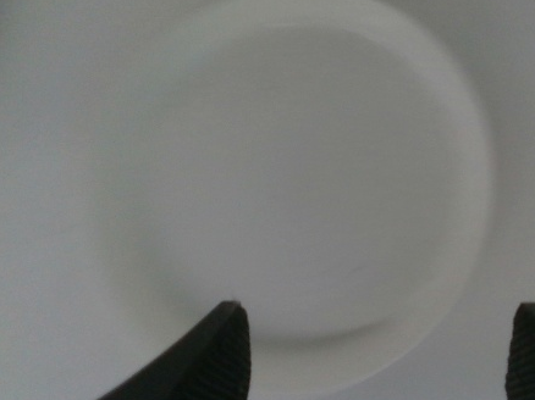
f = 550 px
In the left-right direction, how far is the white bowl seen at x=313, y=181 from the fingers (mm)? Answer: Roughly 25 mm left for the white bowl seen at x=313, y=181.
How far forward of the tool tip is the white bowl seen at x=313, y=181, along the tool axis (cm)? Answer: It's 15.8 cm.
